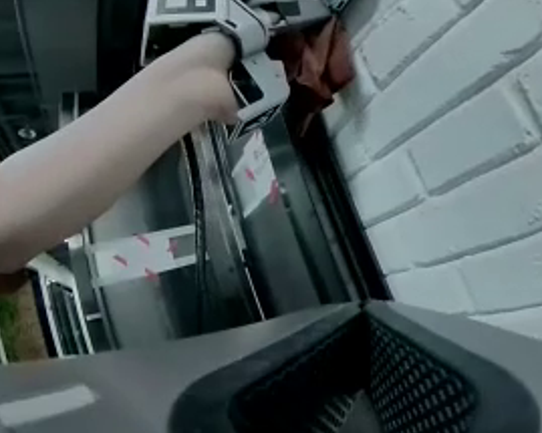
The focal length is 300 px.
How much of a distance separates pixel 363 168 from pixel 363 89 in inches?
3.68

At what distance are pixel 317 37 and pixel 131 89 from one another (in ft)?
0.638

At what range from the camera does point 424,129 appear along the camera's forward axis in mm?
256

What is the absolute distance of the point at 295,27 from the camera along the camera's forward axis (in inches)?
10.93

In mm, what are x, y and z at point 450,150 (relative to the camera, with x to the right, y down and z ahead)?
(159, -57, 236)

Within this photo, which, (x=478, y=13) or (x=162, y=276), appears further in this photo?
(x=162, y=276)

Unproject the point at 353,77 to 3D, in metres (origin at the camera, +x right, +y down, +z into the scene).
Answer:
(0.090, -0.162, 0.321)

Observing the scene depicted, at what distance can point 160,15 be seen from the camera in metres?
0.226

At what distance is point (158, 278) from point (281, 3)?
185.8cm

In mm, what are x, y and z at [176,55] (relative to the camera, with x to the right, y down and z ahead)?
(-85, -128, 237)

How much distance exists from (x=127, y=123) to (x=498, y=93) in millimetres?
296

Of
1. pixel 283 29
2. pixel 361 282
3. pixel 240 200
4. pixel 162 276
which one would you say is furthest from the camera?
pixel 162 276

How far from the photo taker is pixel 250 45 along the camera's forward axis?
246mm

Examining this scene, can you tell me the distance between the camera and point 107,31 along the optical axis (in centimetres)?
220.8

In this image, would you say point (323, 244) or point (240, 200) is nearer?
point (323, 244)

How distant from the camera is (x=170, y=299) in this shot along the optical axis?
189.1 centimetres

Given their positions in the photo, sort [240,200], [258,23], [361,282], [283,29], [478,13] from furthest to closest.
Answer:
[240,200]
[361,282]
[283,29]
[258,23]
[478,13]

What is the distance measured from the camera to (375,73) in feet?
0.959

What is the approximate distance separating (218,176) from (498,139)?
1188 millimetres

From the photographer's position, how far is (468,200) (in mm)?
232

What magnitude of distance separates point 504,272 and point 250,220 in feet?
3.444

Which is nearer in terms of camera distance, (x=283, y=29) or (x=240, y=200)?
(x=283, y=29)

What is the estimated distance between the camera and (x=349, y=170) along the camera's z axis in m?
0.367
